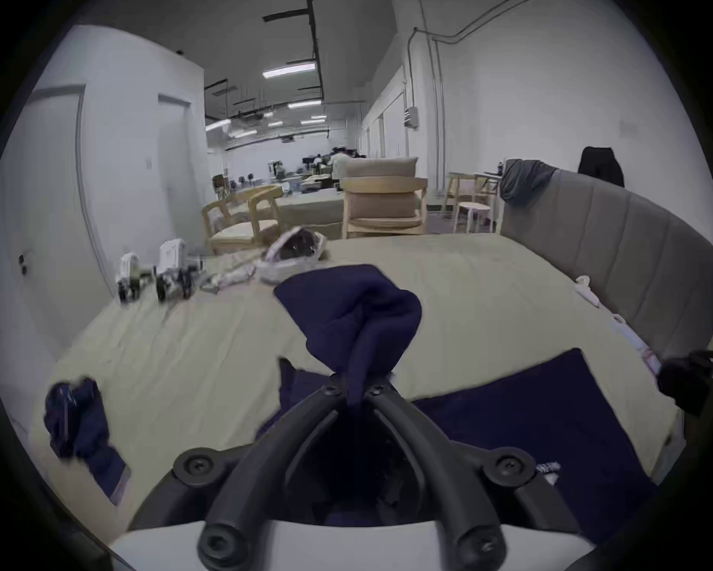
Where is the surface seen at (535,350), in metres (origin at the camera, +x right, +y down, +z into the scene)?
(0.359, 0.129, 0.331)

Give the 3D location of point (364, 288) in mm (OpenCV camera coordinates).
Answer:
(4, 2, 117)

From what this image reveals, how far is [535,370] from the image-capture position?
28.9cm

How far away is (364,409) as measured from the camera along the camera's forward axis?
0.086 meters

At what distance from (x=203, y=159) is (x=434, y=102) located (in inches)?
148.15

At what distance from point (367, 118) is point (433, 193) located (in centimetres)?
479.9

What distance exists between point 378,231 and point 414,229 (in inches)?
9.10

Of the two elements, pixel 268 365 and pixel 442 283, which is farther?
pixel 442 283

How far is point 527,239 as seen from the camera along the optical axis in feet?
2.527

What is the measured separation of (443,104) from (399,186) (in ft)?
9.867

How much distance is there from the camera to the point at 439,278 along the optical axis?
1.942 feet

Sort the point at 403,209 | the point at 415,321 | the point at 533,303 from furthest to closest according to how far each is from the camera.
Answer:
the point at 403,209, the point at 533,303, the point at 415,321

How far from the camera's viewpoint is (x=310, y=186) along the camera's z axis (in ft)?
15.256

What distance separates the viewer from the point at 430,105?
2.578 meters

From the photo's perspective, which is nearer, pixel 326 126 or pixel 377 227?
pixel 377 227

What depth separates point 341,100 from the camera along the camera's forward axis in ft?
18.467

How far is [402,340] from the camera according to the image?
0.115 metres

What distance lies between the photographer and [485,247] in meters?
0.790

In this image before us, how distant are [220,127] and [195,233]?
588.8cm

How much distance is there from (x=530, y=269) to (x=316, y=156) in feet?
23.246

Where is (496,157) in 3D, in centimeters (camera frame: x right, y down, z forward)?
(189.1, -173.3, 223.2)

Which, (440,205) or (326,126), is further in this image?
(326,126)

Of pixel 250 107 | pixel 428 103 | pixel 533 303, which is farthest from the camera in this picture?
pixel 250 107
